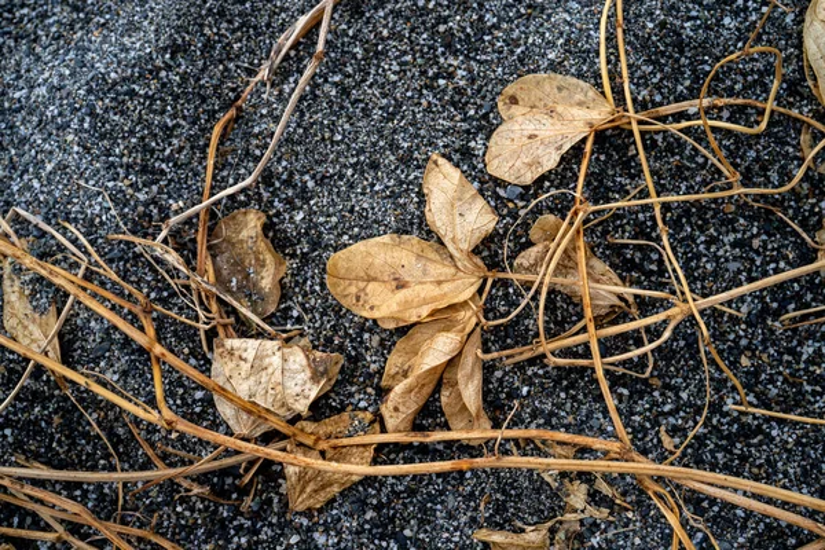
Question: Estimate how far point <387, 246> lies from the plant debris located at <270, 378> in the physical scene. Report lengths in millimetres. Answer in a sentence.
Answer: distance from the plant debris located at <270, 378> to point <387, 246> is roughly 73 millimeters

Question: how far away is point <134, 180> from point <255, 146>
Report lengths in millimetres. Answer in a sentence.
Answer: As the crow flies, point <255, 146> to point <134, 180> is 55 millimeters.

Question: What depth does the camera see point <387, 246> at in millimetres? Answer in a sentence.
Answer: Looking through the camera, point <387, 246> is about 514 millimeters away.

Question: What is the depth value of point <255, 146> in millimetres? Answer in a sentence.
Answer: Measured from the camera, point <255, 146> is 540 millimeters away.

Question: How far into the scene is the plant debris located at <270, 378>, counting from the camera in millimetres? Answer in a sentence.
Answer: Looking through the camera, the plant debris located at <270, 378> is about 511 millimeters away.

Question: Let me know the depth of point <508, 360>. Report lengths in millimetres. Answer in a sentence.
Answer: From the lens, point <508, 360> is about 519 millimeters away.

